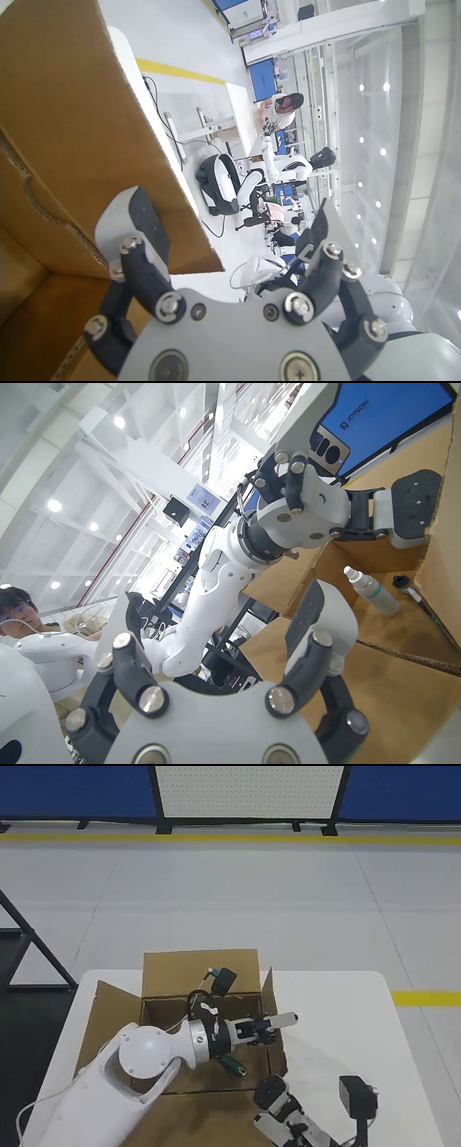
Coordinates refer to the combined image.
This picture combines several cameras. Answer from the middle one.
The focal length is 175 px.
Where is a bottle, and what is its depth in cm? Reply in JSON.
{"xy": [370, 596], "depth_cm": 31.3}
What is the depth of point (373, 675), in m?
0.17
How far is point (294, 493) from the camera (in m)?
0.12
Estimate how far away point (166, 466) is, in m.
3.71
